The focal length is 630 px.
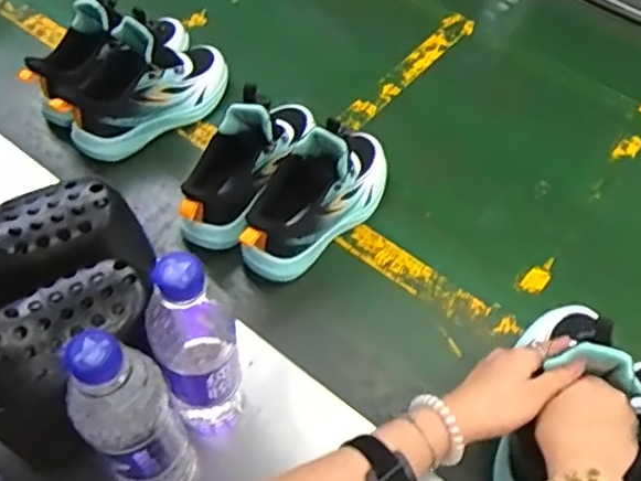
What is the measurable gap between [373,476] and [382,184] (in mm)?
374

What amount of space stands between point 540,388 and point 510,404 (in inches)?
1.20

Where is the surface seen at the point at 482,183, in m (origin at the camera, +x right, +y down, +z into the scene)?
(0.201, -0.071, 0.784)

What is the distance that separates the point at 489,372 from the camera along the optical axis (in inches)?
21.03

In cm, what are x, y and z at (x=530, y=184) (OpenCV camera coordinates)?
(26.1, -6.9, 78.7)

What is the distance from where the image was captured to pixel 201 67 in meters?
0.799

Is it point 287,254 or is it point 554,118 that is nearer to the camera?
point 287,254

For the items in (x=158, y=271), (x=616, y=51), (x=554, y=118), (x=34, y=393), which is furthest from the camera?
(x=616, y=51)

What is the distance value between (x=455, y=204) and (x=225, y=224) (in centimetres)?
27.8

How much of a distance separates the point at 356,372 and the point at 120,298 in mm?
258

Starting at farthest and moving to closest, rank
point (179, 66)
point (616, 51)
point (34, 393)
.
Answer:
point (616, 51)
point (179, 66)
point (34, 393)

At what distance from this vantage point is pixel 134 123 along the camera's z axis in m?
0.747

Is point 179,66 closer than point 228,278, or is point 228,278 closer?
point 228,278

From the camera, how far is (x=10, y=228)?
508mm

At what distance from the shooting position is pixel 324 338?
66.3cm

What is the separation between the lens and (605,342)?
0.515m

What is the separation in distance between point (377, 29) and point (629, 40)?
0.413 metres

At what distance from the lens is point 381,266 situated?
709 mm

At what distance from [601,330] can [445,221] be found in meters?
0.263

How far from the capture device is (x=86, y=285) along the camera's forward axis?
1.630 feet

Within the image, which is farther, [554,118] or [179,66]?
[554,118]

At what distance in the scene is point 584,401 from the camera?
0.510 meters

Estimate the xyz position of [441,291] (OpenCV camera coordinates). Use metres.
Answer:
(0.133, 0.056, 0.694)
